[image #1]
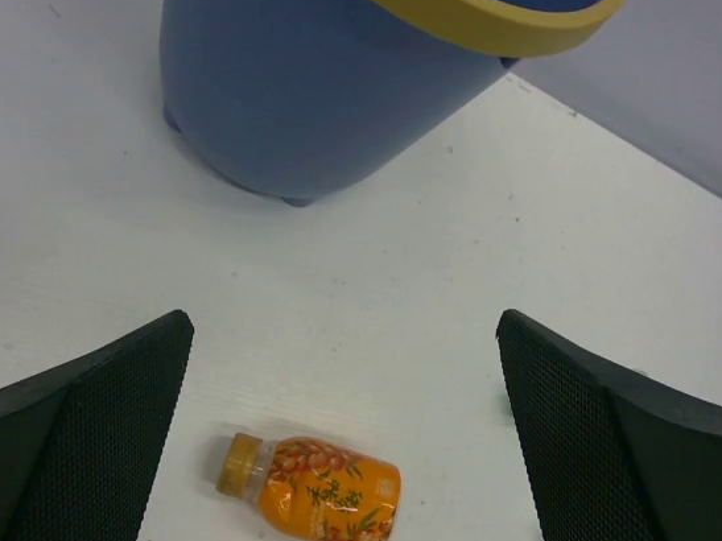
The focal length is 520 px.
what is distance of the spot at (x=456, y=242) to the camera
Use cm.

51.6 cm

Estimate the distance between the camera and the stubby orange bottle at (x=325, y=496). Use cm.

32.9 cm

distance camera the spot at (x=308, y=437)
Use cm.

36.1 cm

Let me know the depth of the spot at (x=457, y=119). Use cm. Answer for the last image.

56.6 cm

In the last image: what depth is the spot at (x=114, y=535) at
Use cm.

10.5 cm

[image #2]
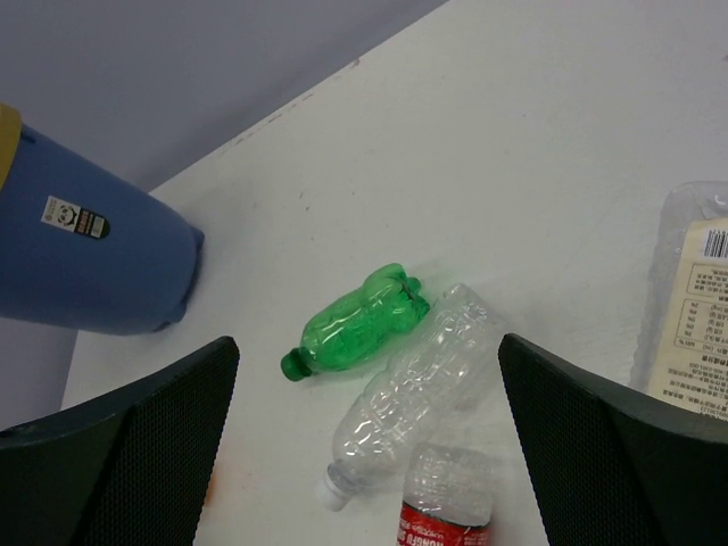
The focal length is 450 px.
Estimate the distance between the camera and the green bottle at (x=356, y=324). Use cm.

39.4 cm

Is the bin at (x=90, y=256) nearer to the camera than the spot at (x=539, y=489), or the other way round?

the spot at (x=539, y=489)

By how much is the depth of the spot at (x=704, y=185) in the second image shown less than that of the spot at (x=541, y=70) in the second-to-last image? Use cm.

41.2 cm

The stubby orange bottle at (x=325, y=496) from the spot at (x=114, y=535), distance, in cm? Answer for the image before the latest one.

24.3 cm

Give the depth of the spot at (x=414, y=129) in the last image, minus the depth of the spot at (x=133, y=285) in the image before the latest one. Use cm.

13.0 cm

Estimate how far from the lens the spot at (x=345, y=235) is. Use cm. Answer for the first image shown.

45.9 cm

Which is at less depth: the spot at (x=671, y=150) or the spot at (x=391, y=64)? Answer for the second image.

the spot at (x=671, y=150)

